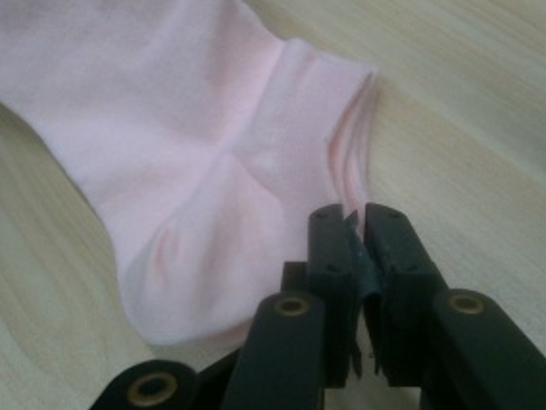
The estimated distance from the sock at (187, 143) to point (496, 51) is 10.4cm.
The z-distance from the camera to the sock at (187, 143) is 12.6cm.
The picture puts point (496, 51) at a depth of 13.1cm.
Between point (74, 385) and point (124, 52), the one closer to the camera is point (74, 385).
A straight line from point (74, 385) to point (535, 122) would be 15.4cm long.
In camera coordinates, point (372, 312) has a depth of 7.8cm.
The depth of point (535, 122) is 11.8cm.
